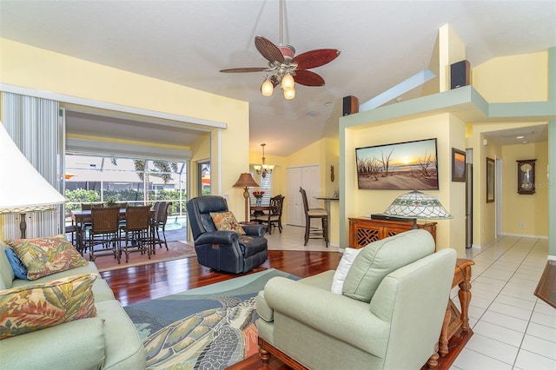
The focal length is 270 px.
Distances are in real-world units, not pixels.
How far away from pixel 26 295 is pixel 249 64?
404cm

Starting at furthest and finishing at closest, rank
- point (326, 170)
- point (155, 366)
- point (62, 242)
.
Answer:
point (326, 170), point (62, 242), point (155, 366)

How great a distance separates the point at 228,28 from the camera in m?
3.45

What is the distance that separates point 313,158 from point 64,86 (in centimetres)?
654

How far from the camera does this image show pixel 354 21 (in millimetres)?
3504

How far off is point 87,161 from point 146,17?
17.8 feet

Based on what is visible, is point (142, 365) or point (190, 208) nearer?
point (142, 365)

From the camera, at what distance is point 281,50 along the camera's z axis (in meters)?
2.77

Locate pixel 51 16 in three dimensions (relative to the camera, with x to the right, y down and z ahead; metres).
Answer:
(-2.51, -1.86, 3.00)

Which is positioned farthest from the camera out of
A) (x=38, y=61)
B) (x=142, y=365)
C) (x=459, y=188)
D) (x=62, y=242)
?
(x=459, y=188)

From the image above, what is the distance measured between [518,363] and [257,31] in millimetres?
4143

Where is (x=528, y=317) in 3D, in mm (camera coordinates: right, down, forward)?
(2341, 1237, 2527)

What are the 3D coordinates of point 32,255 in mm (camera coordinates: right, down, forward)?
(-2069, 597, 2281)

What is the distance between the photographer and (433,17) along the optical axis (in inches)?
143

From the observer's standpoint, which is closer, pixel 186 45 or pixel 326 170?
pixel 186 45

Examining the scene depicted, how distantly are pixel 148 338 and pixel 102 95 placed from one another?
350 centimetres

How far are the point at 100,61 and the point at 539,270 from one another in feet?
23.0

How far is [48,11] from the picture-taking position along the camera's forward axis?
293 cm

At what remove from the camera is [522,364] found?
1.85 metres

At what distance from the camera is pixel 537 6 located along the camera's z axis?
355 centimetres

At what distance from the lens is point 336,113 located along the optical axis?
6.56 meters

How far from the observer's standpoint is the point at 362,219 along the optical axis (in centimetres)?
447
